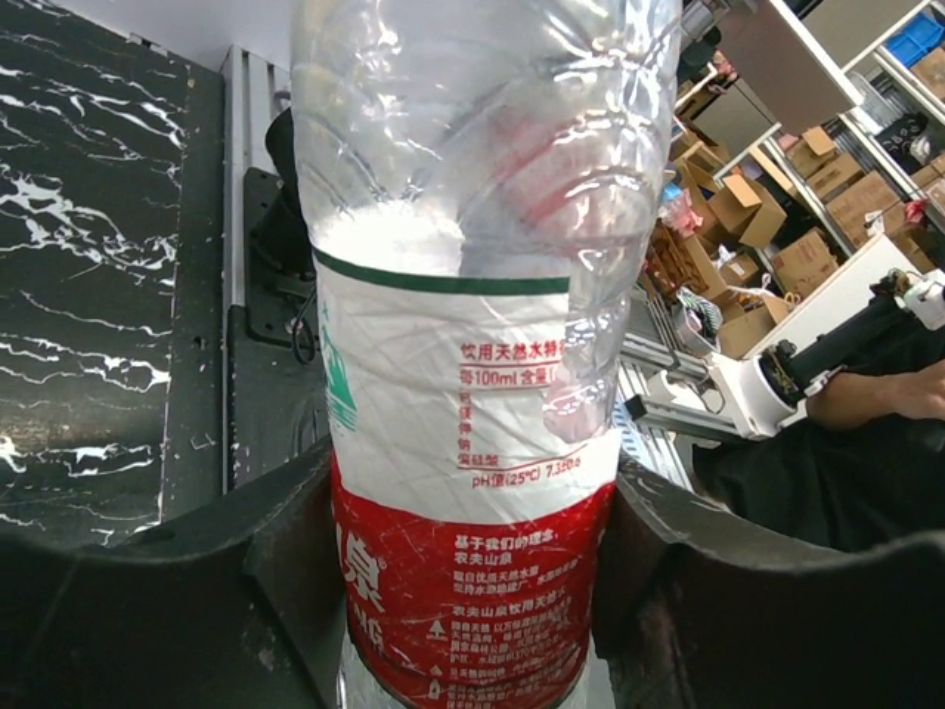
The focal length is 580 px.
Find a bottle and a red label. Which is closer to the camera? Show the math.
Bottle: at (483, 139), depth ≈ 6.7 cm
Red label: at (470, 613), depth ≈ 8.8 cm
Compare the depths: 6.7 < 8.8
Closer to the camera: bottle
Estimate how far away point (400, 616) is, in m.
0.091
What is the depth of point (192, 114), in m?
0.560
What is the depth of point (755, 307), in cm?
333.3
